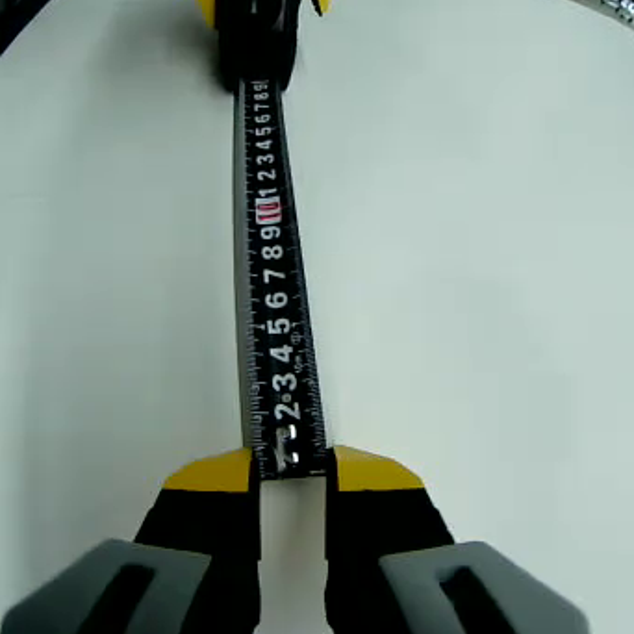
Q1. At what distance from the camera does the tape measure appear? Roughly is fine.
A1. approx. 0.12 m

